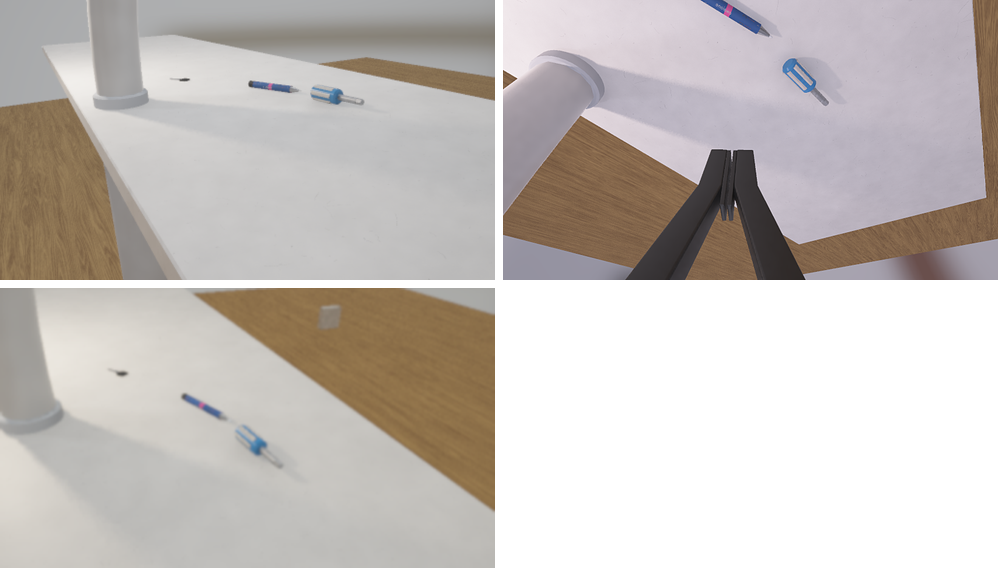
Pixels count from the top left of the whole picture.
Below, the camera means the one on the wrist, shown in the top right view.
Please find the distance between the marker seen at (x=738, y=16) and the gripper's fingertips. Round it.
About 0.23 m
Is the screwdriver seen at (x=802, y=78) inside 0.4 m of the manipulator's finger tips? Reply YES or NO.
YES
